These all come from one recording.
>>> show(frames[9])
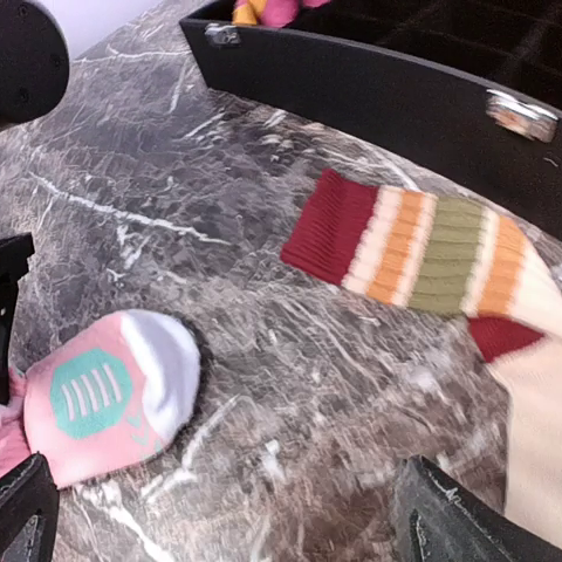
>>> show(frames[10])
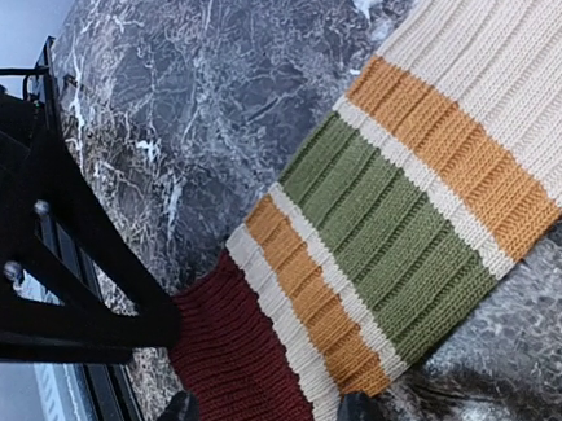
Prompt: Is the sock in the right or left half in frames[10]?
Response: Right

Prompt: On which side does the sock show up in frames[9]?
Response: Left

